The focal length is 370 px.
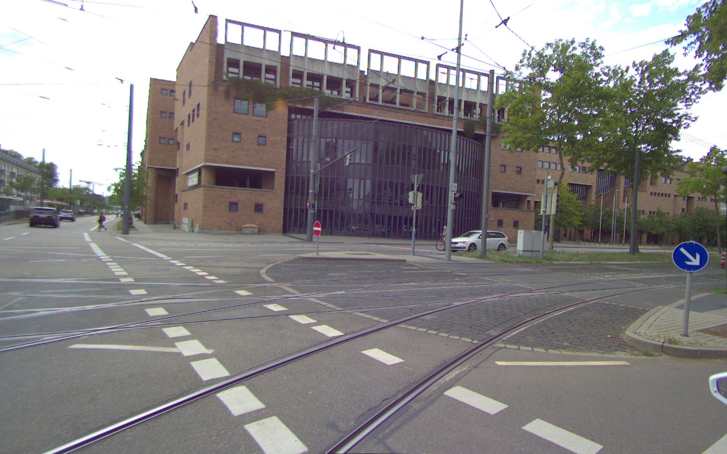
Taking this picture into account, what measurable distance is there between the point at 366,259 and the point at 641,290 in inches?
356

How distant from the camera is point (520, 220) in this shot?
47.9m

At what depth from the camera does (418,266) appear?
555 inches

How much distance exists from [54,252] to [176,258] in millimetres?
4668

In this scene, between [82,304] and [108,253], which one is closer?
[82,304]

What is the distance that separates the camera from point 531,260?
18368 millimetres

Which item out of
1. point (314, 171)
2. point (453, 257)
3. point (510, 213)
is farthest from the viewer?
point (510, 213)

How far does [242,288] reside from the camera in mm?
8253

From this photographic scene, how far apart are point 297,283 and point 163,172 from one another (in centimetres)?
5876

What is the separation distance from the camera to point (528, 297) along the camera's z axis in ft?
28.1

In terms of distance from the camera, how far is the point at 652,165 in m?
27.3

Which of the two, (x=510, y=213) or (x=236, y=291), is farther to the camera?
(x=510, y=213)

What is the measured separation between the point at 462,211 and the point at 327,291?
37.4m

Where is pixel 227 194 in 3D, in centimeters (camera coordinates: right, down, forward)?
(-1365, -334, 3674)

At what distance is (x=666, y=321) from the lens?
6.16 m

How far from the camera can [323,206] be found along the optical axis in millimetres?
41210

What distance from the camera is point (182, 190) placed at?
144ft

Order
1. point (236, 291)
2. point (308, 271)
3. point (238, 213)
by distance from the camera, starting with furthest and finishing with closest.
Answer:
1. point (238, 213)
2. point (308, 271)
3. point (236, 291)

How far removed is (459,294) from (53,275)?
9507 mm

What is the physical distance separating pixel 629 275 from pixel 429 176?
89.8ft

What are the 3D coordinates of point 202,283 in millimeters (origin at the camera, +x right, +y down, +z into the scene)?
(-3773, 1196, 8597)

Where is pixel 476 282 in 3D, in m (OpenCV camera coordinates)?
(3.13, 1.44, 10.55)

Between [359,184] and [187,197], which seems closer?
[359,184]
